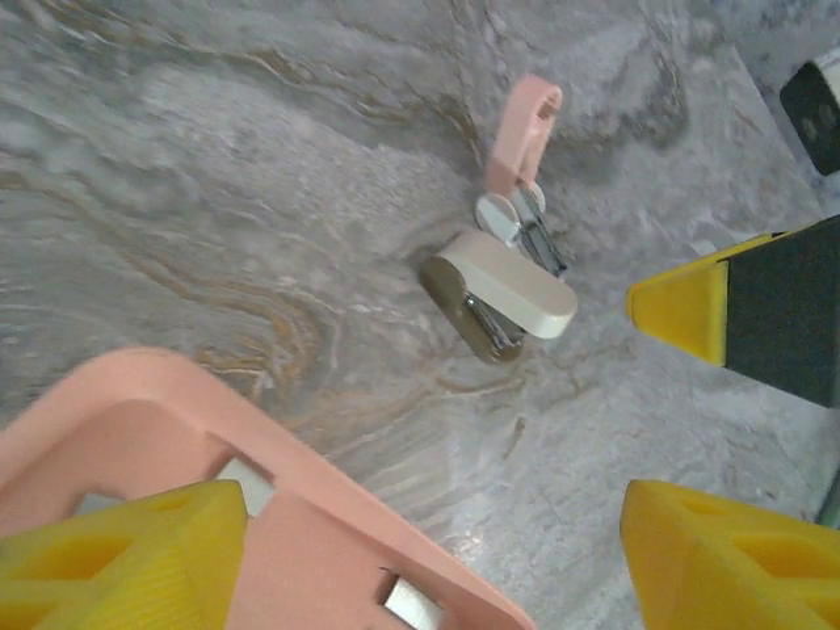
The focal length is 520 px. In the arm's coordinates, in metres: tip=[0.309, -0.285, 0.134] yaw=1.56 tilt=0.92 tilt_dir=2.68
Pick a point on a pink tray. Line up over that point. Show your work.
Pink tray: pixel (138, 425)
Where the gripper would land: (279, 505)
Error right in the image: about -0.050 m
Error up in the image: about 0.025 m
Image right, in the arm's axes = (cos(yaw), sin(yaw)) = (cos(1.56), sin(1.56)) = (0.011, 1.000)
Image up, in the arm's axes = (-sin(yaw), cos(yaw)) = (-1.000, 0.011)
Move = error right * image right + error up * image up = -0.050 * (0.011, 1.000) + 0.025 * (-1.000, 0.011) = (-0.026, -0.050) m
Target = tip + move = (0.309, -0.285) + (-0.026, -0.050) = (0.283, -0.335) m
Length of the move = sqrt((-0.026)^2 + (-0.050)^2) = 0.056 m
Lined up before moving (within 0.02 m)? 0.056 >= 0.02, so no
